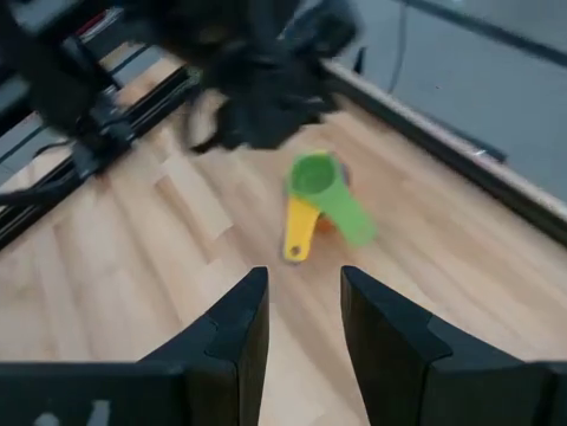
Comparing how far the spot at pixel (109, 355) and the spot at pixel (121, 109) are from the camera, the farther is the spot at pixel (121, 109).
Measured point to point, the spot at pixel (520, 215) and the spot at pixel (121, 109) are 27.2 inches apart.
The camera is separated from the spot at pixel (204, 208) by 22.9 inches.
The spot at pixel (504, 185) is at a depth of 17.2 inches.
